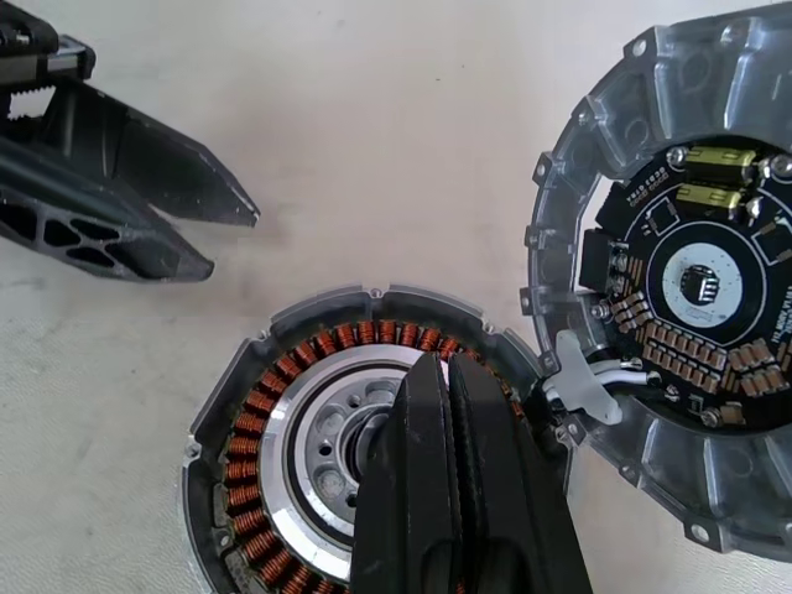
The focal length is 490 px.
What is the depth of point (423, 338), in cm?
13.8
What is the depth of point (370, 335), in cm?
13.8
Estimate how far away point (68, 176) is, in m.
0.116
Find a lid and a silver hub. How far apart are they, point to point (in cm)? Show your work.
Lid: at (693, 286), depth ~ 9.1 cm
Silver hub: at (297, 421), depth ~ 12.3 cm
Offset across the image ~ 8.7 cm
Depth offset = 12.3 - 9.1 = 3.2 cm
Distance = sqrt(offset across the image**2 + depth offset**2) = sqrt(8.7**2 + 3.2**2) = 9.3 cm
